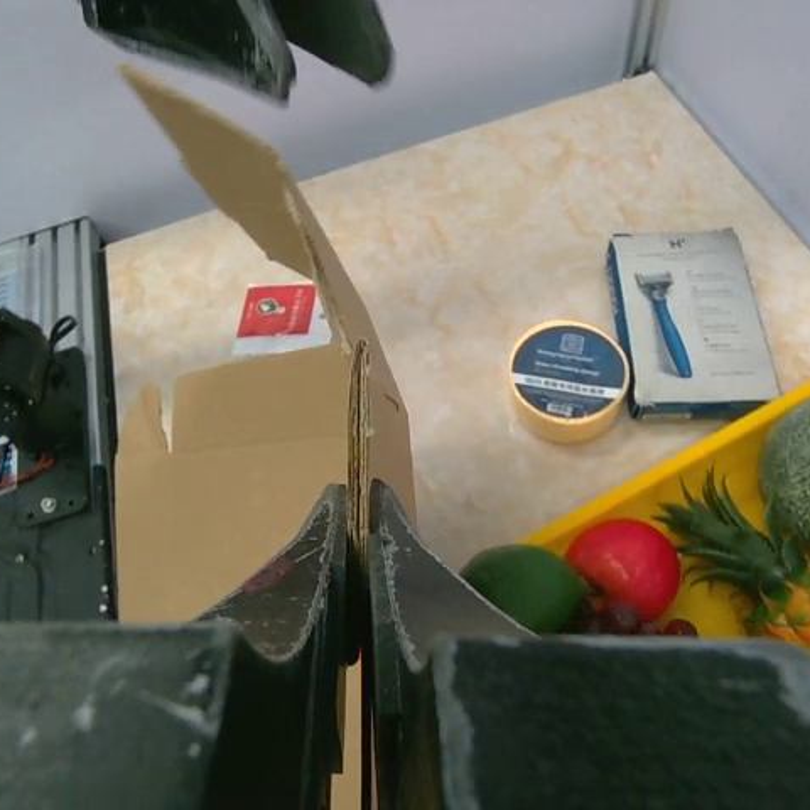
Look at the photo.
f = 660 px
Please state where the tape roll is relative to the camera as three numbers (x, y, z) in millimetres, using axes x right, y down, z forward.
(163, -33, 568)

